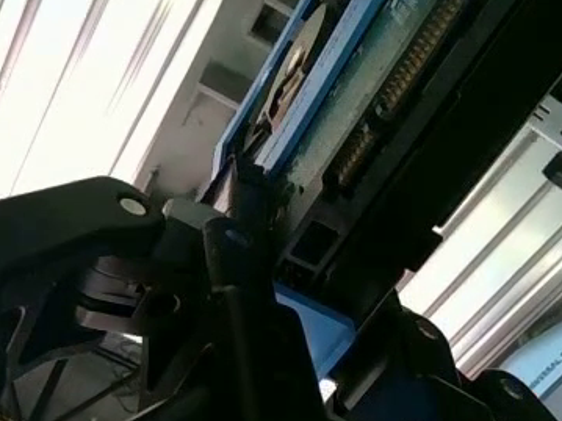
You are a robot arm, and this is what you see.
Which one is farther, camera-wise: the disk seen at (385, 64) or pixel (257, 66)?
pixel (257, 66)

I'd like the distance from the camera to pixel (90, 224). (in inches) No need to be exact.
4

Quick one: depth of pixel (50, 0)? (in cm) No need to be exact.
44

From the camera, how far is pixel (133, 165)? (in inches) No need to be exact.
19

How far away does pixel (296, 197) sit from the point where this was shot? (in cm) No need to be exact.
13

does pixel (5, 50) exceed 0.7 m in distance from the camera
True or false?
False.

